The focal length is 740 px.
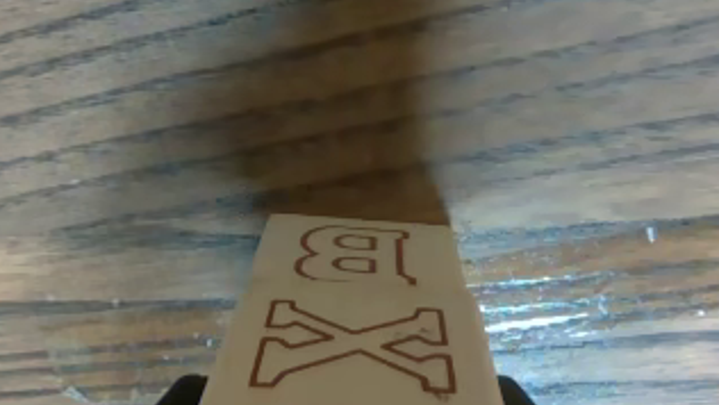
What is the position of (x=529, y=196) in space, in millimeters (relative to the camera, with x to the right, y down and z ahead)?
(28, -1, 122)

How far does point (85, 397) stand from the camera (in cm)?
13.9

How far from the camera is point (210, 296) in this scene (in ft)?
0.429

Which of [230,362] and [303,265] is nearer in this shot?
[230,362]

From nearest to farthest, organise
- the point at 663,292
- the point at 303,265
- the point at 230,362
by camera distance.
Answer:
the point at 230,362 → the point at 303,265 → the point at 663,292

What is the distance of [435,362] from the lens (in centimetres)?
8.6

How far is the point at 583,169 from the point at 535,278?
0.068 ft

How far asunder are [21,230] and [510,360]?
8.9 centimetres

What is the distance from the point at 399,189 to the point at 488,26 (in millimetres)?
30

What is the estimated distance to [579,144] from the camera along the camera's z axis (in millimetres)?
119

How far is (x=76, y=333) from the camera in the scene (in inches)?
5.29

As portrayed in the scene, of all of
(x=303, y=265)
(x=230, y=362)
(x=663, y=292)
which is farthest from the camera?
(x=663, y=292)

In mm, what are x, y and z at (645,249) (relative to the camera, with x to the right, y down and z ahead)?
(47, 8, 125)

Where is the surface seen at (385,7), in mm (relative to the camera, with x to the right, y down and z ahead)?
(4, -30, 111)

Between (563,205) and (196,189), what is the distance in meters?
0.061

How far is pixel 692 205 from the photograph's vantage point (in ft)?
0.400

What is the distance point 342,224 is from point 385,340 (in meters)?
0.033

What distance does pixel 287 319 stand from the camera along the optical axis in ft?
0.303

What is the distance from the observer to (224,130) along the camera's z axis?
119 millimetres

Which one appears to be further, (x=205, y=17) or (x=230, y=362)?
(x=205, y=17)

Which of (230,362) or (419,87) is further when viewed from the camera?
(419,87)

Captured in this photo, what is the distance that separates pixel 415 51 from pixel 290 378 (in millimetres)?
56

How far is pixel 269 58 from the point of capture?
0.115 metres
